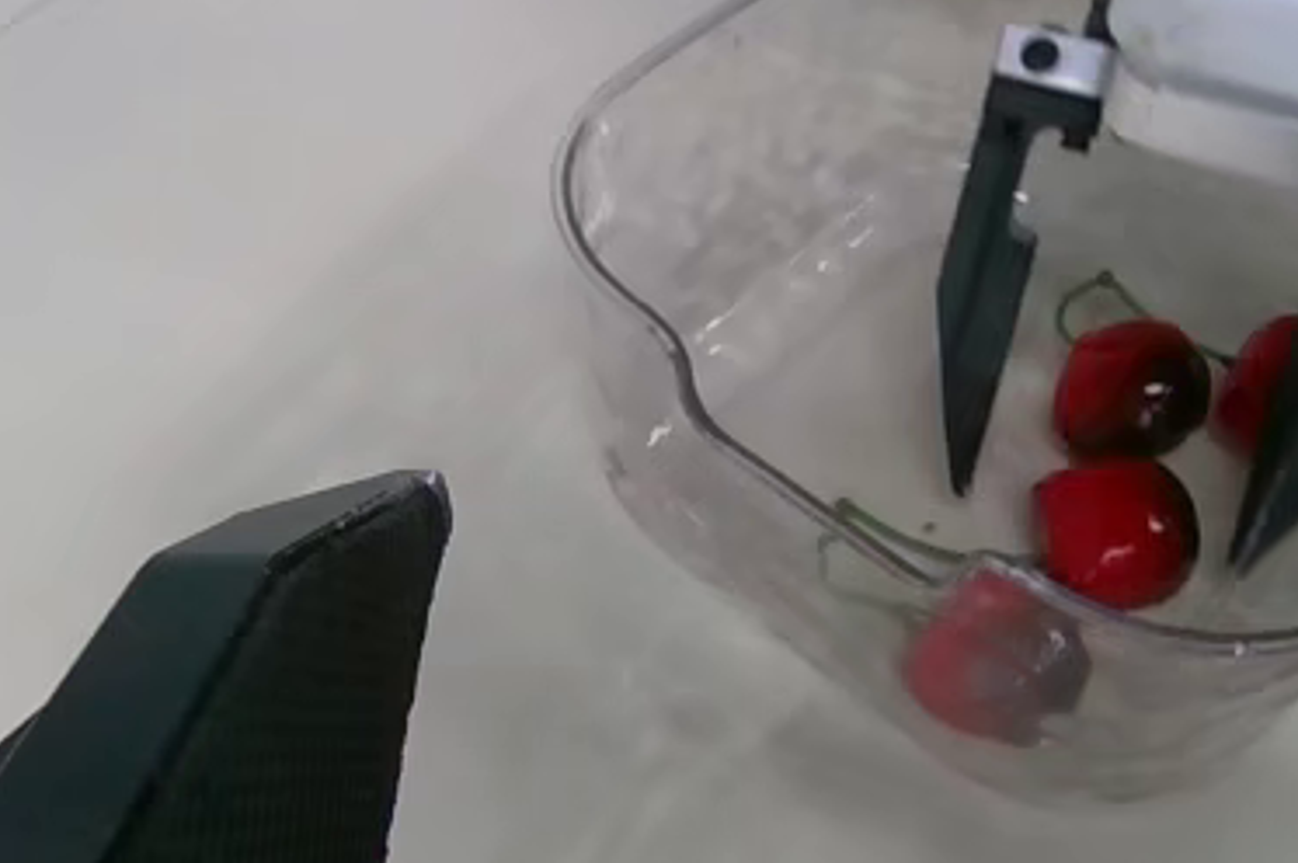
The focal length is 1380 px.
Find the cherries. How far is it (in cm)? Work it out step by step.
Location: (1118, 520)
Endpoints: (1042, 547), (1193, 522)
Span in the image = √((1193 - 1042)² + (547 - 522)²) = 153 px
Actual span ≈ 2.7 cm
Depth = focal length · actual span / span in the image = 1380 · 2.7 / 153 = 24.4 cm
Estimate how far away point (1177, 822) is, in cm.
23.9
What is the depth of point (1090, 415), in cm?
27.3
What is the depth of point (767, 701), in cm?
24.7
